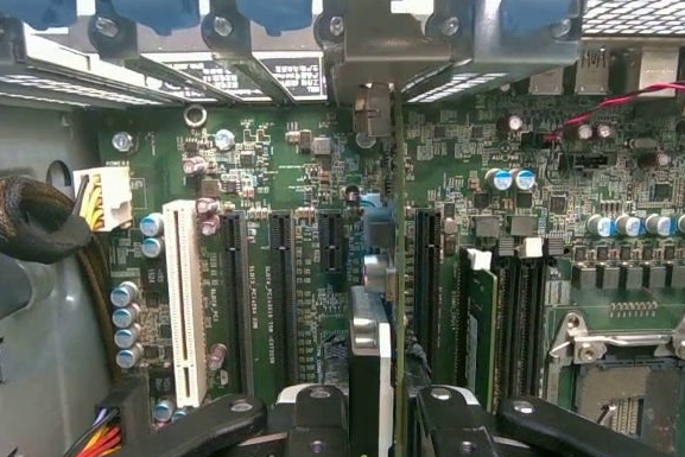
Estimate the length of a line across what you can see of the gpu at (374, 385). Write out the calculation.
Actual span ~ 1.2 cm
Edges: (349, 385), (392, 385)
Span in the image = 392 - 349 = 43 px
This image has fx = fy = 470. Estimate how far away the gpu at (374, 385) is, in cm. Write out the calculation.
Depth = focal length * actual span / span in the image = 470 * 1.2 / 43 = 13.1 cm
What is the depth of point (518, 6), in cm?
7.6
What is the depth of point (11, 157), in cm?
15.0
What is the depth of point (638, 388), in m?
0.21
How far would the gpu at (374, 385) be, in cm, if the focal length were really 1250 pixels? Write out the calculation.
Depth = focal length * actual span / span in the image = 1250 * 1.2 / 43 = 34.9 cm
